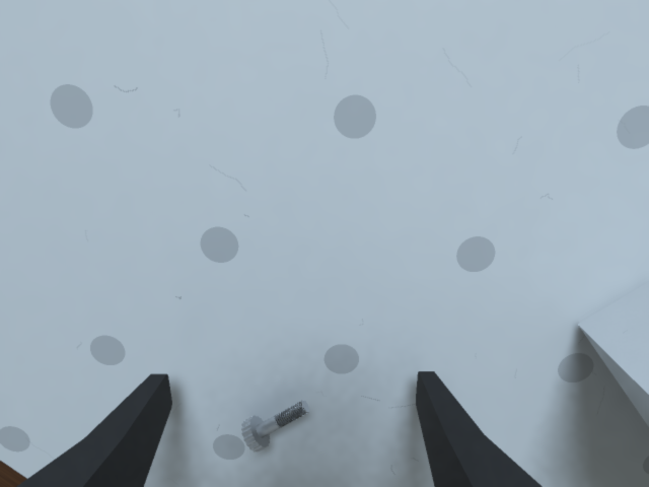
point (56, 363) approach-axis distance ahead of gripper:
12 millimeters
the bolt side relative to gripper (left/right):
left
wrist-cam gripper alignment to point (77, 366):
79 millimeters to the left and 0 millimeters up
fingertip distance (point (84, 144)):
102 millimeters
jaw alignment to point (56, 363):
87 millimeters to the left and 1 millimeter up
